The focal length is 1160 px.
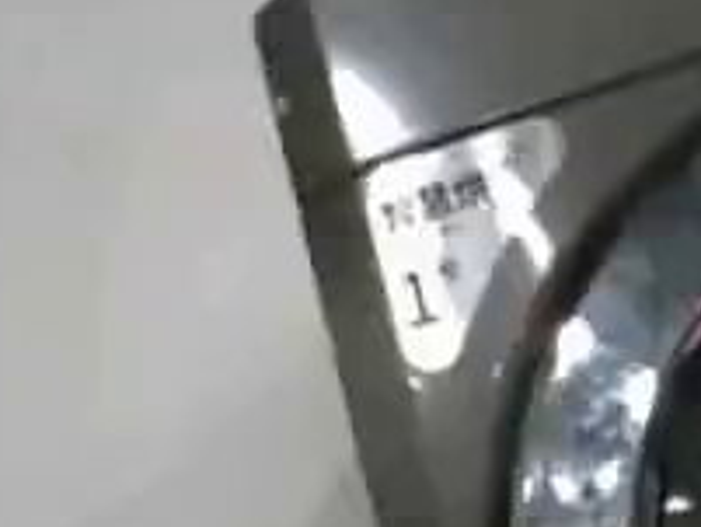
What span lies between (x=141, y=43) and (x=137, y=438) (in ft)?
1.79

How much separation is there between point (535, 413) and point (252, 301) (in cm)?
96.1

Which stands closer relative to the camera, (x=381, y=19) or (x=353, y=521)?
(x=381, y=19)

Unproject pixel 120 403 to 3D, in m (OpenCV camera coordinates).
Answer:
(-0.304, 0.190, 1.566)

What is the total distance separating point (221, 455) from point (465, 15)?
939 mm

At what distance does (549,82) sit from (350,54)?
4.81 inches

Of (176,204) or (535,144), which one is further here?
(176,204)

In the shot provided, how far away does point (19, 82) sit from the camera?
1702 millimetres

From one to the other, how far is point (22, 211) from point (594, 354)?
3.959 feet

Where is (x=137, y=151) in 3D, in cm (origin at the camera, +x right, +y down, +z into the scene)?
(-28.5, -14.7, 163.3)

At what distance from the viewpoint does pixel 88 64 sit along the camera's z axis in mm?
1680

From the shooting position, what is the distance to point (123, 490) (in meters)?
1.54

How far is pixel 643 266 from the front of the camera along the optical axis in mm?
614

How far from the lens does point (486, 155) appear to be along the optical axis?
67.9 centimetres

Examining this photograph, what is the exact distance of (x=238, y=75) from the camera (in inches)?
63.68

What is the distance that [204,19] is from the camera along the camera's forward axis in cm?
164.8

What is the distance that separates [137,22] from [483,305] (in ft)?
3.71

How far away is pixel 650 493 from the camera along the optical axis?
59.0cm

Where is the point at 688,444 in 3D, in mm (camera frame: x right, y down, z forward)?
(185, 99, 608)

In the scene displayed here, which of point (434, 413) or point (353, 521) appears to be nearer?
point (434, 413)

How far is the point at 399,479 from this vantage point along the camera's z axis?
0.67 metres
